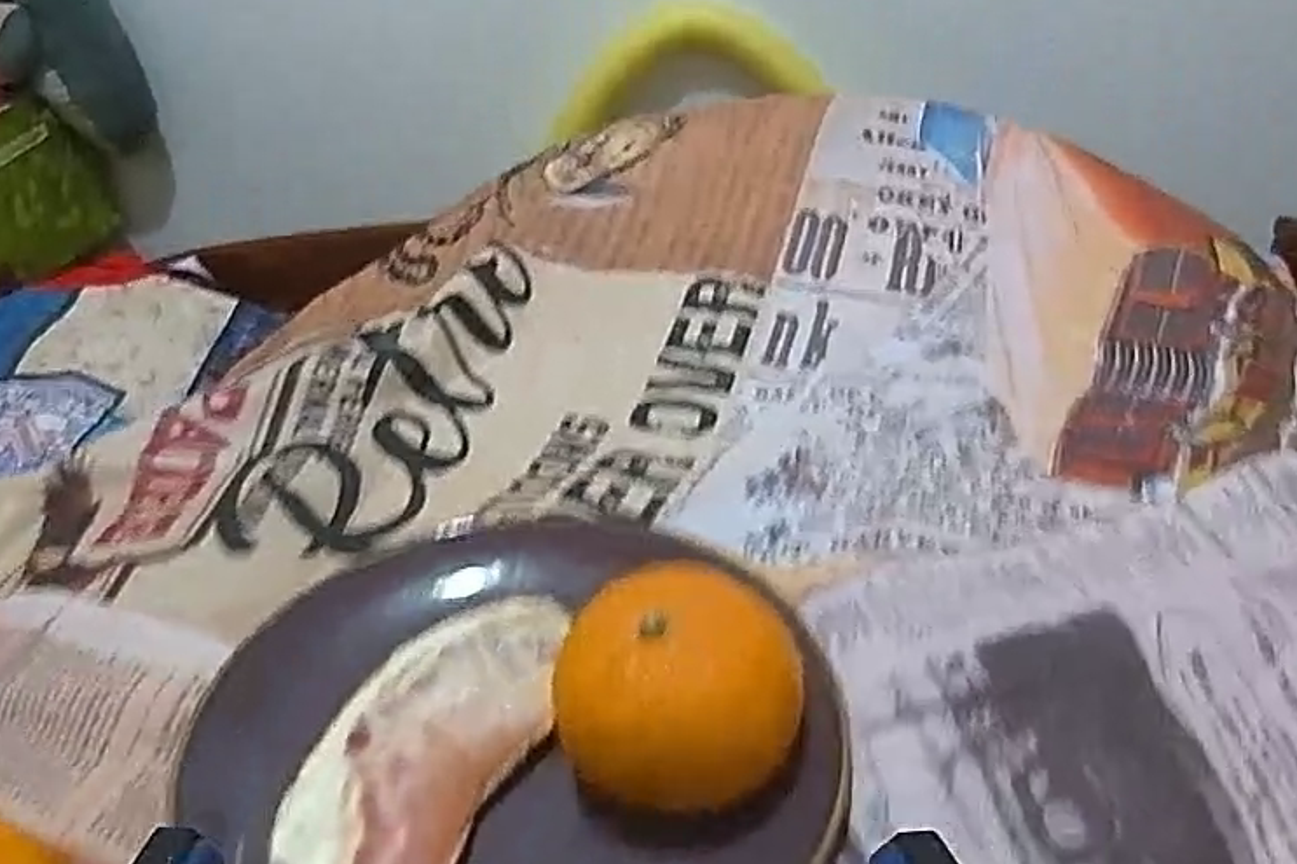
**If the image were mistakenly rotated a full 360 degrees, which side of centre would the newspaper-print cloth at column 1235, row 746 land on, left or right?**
Right.

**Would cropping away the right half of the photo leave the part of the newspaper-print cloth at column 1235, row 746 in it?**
No.

